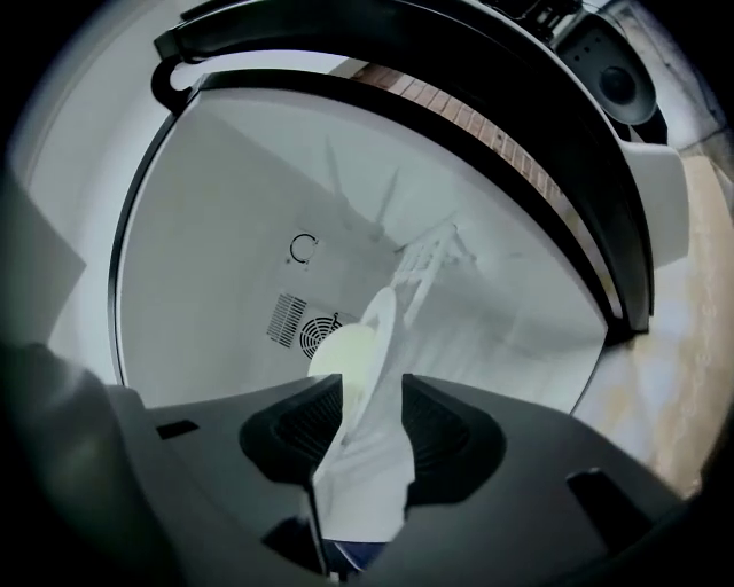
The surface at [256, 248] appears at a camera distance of 9.8 in.
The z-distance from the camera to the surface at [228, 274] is 9.8 in.
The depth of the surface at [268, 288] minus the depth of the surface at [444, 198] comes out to 6.7 in.
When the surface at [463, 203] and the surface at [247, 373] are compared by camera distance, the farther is the surface at [247, 373].
